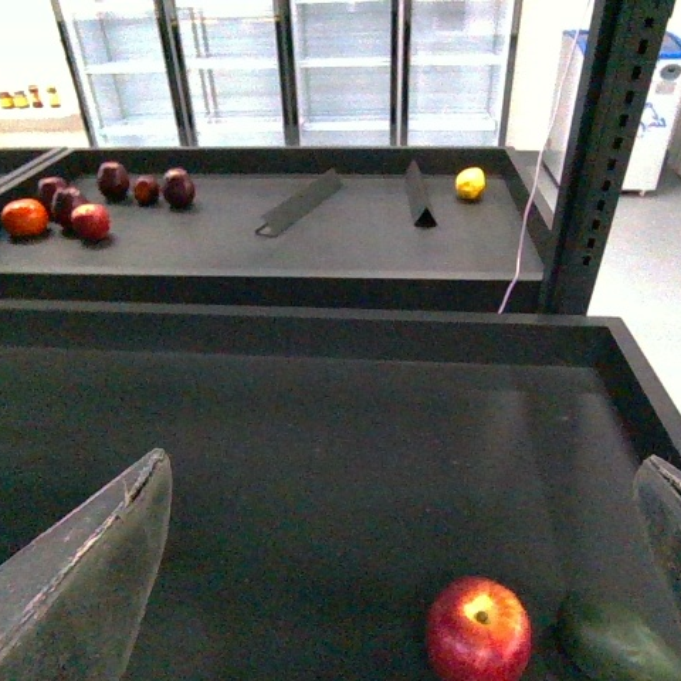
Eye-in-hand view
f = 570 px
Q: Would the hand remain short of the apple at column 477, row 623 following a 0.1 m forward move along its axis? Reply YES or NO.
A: YES
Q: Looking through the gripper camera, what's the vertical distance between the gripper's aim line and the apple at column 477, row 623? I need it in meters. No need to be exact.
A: Down by 0.33 m
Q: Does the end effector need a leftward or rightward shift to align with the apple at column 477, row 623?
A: Right
